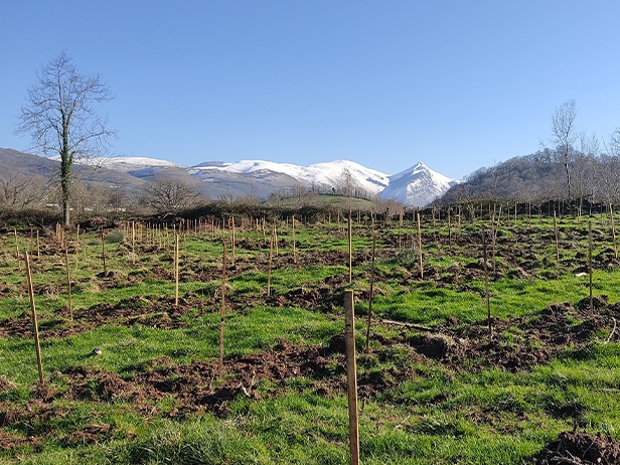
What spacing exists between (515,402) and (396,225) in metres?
30.1

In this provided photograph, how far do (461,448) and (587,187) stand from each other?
71591 millimetres

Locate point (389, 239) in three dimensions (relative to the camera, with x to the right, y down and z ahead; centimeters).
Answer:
(440, 37, 2452)

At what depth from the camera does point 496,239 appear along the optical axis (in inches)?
867

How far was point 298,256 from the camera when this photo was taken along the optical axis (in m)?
19.8

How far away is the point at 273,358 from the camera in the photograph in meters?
7.68

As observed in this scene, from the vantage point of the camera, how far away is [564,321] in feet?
29.0

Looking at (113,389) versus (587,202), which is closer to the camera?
(113,389)

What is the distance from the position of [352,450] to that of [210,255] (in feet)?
62.7

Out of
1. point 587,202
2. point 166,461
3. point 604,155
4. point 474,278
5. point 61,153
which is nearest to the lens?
point 166,461

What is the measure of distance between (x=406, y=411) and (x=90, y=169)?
4034 centimetres

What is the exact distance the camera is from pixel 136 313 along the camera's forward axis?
11.3 meters

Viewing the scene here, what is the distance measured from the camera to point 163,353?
27.0 ft

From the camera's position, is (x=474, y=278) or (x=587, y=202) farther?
(x=587, y=202)

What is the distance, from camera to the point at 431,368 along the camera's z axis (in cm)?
698

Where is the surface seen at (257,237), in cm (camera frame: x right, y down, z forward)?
(-362, 32, 3017)

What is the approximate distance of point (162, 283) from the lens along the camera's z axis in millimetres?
15109

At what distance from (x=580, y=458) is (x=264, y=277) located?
1142cm

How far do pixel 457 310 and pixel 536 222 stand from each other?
83.7ft

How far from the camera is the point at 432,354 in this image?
7.58 metres

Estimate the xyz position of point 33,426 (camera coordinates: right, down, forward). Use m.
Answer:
(-3.43, 2.40, 5.46)

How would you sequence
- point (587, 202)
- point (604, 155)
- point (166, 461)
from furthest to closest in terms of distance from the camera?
1. point (604, 155)
2. point (587, 202)
3. point (166, 461)

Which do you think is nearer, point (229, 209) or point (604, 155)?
point (229, 209)
